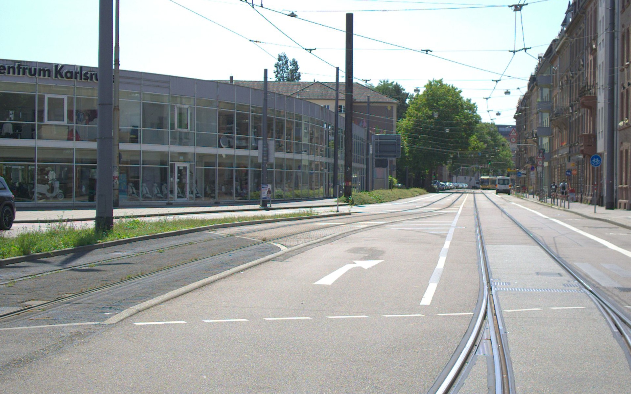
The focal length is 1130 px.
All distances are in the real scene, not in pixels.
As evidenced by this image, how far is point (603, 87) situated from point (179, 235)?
57.9 m

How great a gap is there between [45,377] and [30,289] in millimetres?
6558

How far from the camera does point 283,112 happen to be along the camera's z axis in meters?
73.6

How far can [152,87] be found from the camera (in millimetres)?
60869

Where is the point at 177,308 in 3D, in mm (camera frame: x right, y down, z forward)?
(-1560, 1320, 12932)

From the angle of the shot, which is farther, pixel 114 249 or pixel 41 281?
pixel 114 249

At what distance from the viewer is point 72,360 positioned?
30.5 feet

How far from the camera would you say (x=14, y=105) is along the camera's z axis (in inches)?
2427

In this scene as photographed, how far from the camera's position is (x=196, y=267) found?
63.1 feet

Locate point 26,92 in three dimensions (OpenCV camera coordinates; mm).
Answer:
(-14491, -5055, 56772)

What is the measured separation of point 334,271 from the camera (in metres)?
19.0

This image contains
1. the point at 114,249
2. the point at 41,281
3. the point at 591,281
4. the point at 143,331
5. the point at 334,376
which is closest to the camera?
the point at 334,376

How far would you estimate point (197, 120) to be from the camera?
2628 inches

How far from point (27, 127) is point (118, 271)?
136 ft

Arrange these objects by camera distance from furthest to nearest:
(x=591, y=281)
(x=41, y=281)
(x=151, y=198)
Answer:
(x=151, y=198)
(x=591, y=281)
(x=41, y=281)

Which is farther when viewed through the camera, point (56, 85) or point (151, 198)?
point (151, 198)

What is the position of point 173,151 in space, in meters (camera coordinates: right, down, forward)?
(-7.72, -2.26, 62.12)

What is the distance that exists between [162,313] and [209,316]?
1.88 ft

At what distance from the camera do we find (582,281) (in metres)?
18.7

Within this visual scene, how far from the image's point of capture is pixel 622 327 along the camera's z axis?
41.7ft

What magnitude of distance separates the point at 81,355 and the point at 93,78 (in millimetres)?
49623

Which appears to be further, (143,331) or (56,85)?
(56,85)

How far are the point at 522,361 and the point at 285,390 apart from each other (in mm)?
2577
